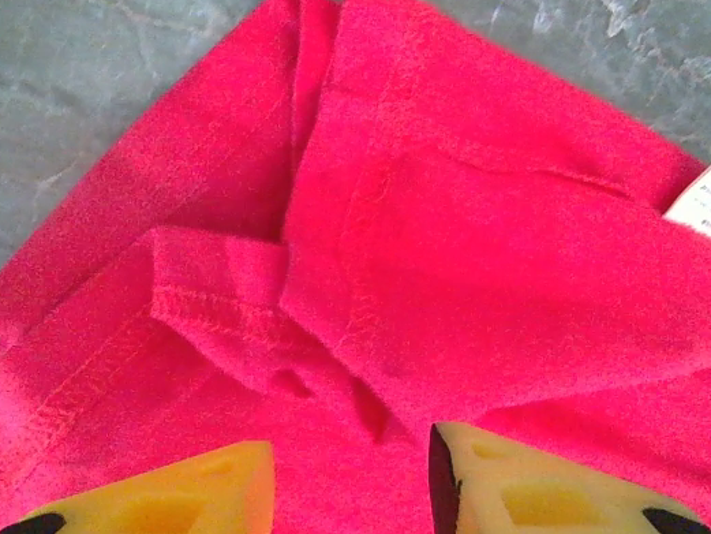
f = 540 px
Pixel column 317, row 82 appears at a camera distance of thirteen centimetres.
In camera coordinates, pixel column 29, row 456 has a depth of twelve centimetres.
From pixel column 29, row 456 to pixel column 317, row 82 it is eleven centimetres.
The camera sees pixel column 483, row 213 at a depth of fourteen centimetres.
